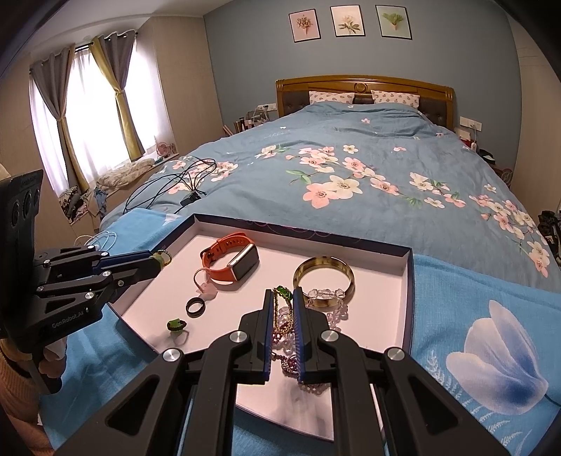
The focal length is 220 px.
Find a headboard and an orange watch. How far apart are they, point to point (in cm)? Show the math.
Headboard: pixel (435, 99), depth: about 119.6 cm
Orange watch: pixel (248, 257), depth: about 23.5 cm
Gap in the image plane: about 187.9 cm
Depth gap = 119.6 - 23.5 = 96.1 cm
Distance = sqrt(gap in the image plane^2 + depth gap^2) = sqrt(187.9^2 + 96.1^2) = 211.0 cm
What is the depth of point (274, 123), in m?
1.451
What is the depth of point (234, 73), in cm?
200.9
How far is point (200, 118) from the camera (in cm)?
222.2
